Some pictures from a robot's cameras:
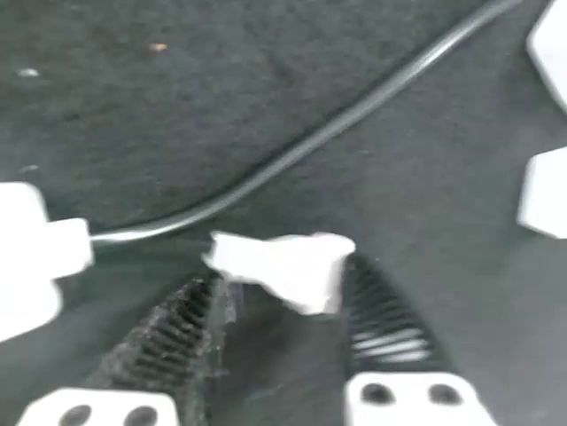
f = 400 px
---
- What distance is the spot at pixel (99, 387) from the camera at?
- 7.8 cm
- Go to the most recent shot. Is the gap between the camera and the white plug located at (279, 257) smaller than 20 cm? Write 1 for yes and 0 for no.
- 1
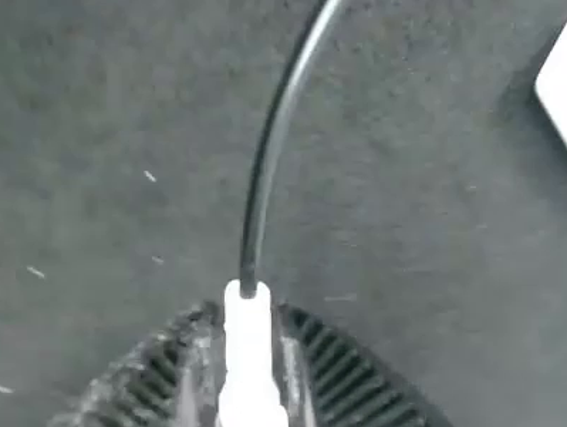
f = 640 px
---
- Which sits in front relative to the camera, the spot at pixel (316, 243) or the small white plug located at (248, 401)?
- the small white plug located at (248, 401)
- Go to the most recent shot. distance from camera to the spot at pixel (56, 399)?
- 15.2 cm
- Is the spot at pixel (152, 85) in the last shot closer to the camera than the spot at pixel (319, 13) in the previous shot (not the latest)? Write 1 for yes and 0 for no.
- 0
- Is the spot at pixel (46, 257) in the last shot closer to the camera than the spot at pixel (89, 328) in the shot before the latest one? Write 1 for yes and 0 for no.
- 0
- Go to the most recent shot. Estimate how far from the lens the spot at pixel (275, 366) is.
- 12.2 cm
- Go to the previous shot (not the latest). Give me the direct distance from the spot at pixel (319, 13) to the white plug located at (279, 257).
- 6.4 cm
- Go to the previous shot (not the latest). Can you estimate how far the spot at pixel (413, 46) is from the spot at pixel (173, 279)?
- 9.4 cm
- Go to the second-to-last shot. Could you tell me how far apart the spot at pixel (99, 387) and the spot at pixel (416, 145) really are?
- 10.9 cm
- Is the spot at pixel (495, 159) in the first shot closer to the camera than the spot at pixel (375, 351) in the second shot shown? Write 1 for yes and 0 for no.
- 1
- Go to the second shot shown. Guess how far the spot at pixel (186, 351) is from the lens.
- 11.1 cm
